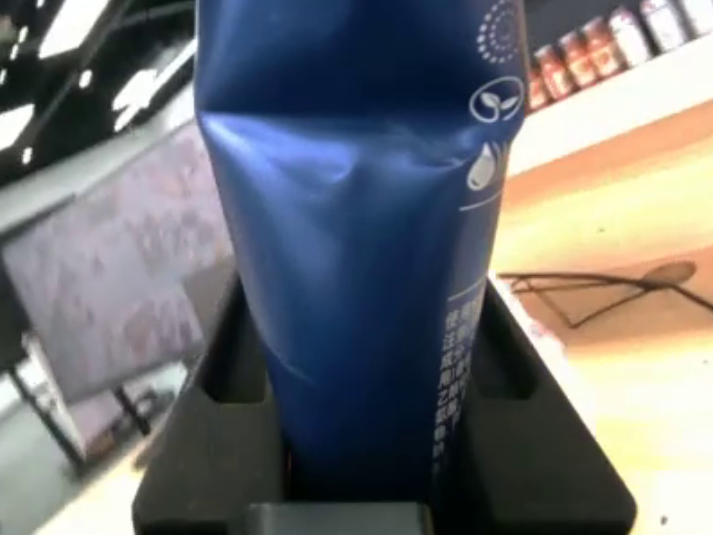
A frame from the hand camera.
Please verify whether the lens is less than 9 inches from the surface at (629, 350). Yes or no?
no

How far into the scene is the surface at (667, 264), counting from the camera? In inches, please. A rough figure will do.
Looks like 23 inches.

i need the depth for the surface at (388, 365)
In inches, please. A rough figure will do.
The depth is 3 inches.

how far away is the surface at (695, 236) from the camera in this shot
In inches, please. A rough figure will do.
Estimated at 22 inches.

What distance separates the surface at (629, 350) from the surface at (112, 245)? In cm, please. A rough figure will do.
My estimate is 68 centimetres.

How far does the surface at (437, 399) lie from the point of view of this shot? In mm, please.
About 72 millimetres.

